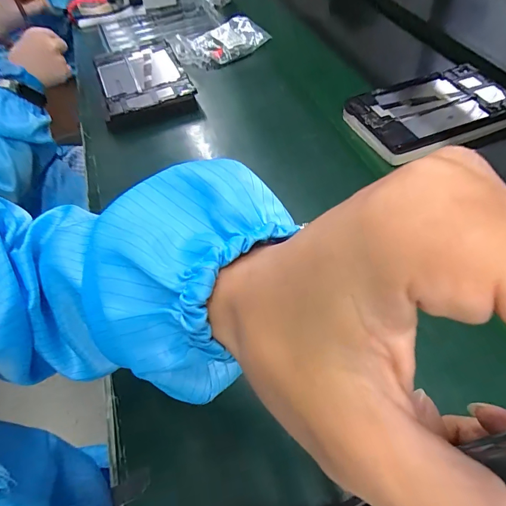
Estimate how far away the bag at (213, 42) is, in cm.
69.5
